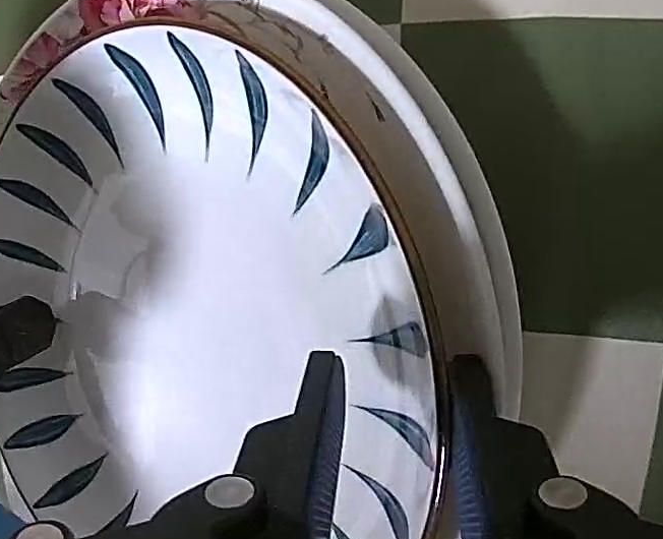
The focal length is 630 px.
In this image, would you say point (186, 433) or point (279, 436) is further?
point (186, 433)

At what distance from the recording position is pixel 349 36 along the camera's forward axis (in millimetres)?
119

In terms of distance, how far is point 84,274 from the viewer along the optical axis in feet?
0.686

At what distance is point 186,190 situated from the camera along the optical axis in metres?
0.180

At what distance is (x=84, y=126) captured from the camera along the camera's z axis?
0.181 m

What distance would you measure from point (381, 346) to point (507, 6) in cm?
8.8

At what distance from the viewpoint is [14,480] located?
0.207 m

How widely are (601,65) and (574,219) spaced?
0.037m

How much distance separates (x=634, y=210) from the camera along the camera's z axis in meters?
0.131

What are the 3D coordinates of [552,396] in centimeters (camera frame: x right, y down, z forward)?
(5.4, 3.2, 14.7)

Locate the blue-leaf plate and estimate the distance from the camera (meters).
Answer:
(211, 275), 0.183 meters

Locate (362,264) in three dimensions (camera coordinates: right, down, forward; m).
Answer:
(0.007, -0.001, 0.150)

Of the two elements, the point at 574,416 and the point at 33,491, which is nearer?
the point at 574,416

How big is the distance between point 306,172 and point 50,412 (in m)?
0.143

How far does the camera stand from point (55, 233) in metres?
0.205

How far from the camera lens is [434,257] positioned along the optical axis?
0.385ft

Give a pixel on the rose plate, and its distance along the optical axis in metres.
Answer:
[396, 106], 0.117 metres

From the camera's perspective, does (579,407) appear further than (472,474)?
Yes

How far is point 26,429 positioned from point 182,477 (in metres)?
0.066
